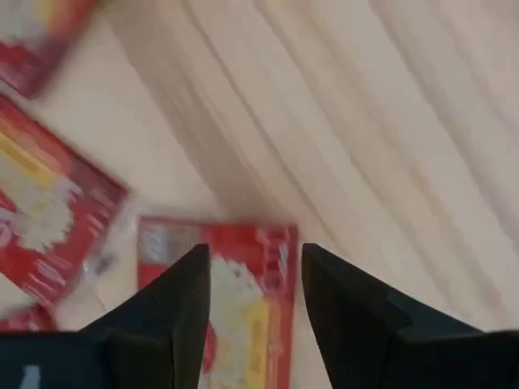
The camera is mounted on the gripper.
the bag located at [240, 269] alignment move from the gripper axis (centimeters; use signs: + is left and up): (+0, -7)
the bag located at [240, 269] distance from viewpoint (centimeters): 22
